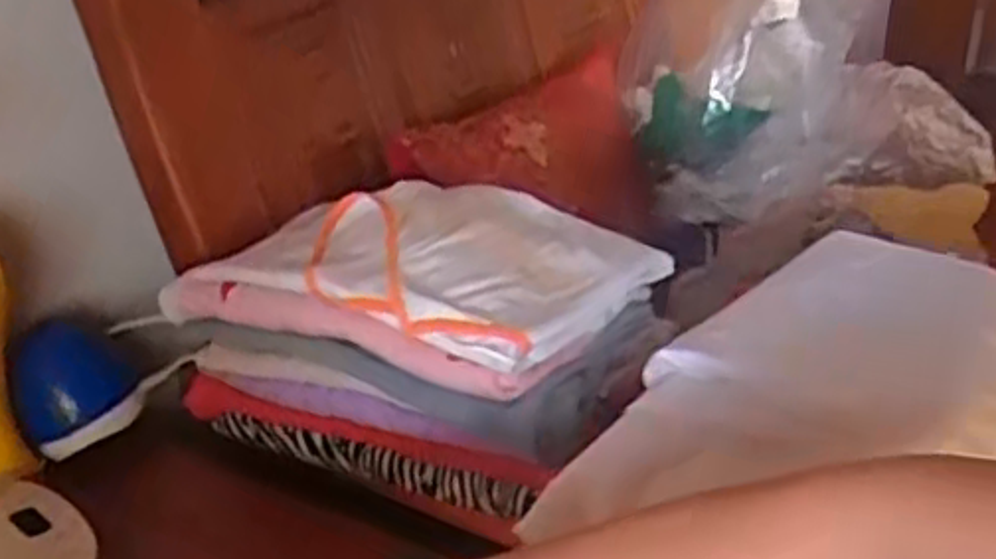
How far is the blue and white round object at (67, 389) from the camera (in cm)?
79.8
